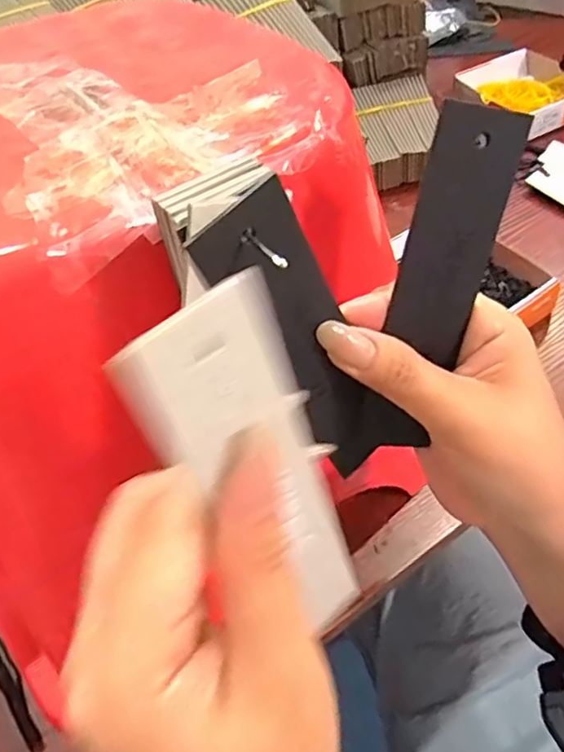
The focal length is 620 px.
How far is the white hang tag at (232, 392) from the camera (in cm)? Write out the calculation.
Edge pixels: (176, 313), (350, 604)
Actual size ≈ 8.6 cm
Size in pixels = √((350 - 176)² + (604 - 313)²) = 339 px
Depth = focal length × actual size / size in pixels = 620 × 8.6 / 339 = 15.7 cm
